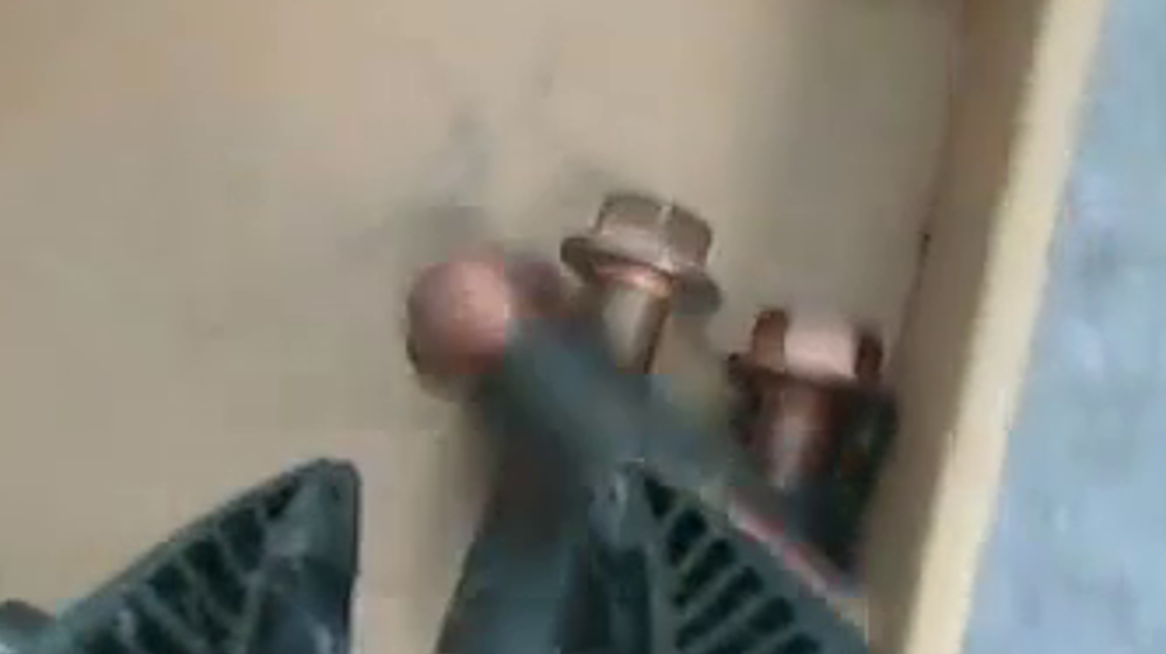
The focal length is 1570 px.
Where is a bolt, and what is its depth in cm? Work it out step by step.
Location: (646, 250)
Endpoints: (595, 314), (697, 218)
Span in pixels = √((697 - 595)² + (314 - 218)²) = 140 px
Physical span ≈ 1.7 cm
Distance from the camera = focal length · physical span / span in pixels = 1570 · 1.7 / 140 = 19.1 cm
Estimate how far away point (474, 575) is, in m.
0.18
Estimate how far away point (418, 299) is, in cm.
19.8
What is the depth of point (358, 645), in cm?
19.5
